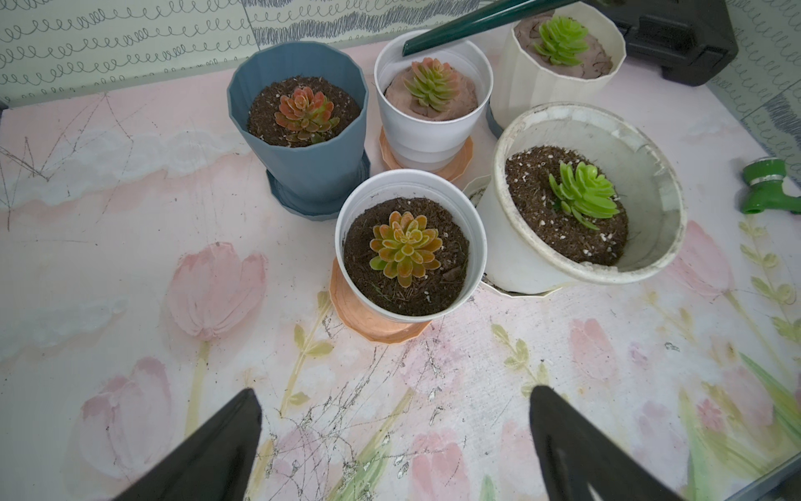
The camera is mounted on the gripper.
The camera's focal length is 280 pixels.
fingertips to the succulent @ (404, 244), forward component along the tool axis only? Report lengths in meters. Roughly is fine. ~0.15 m
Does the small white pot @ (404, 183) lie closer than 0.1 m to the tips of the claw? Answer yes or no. No
